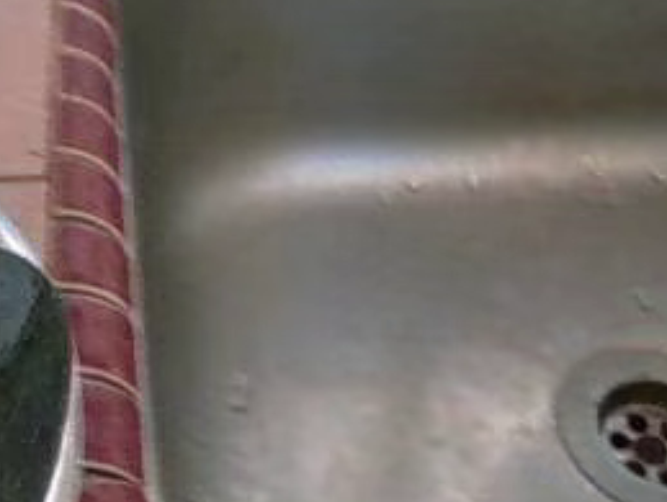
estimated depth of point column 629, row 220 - 0.472 m
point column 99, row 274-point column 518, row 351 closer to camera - point column 99, row 274
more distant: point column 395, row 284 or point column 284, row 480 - point column 395, row 284
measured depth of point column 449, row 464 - 0.376 m
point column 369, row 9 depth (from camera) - 0.405 m
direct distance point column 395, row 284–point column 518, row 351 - 0.057 m
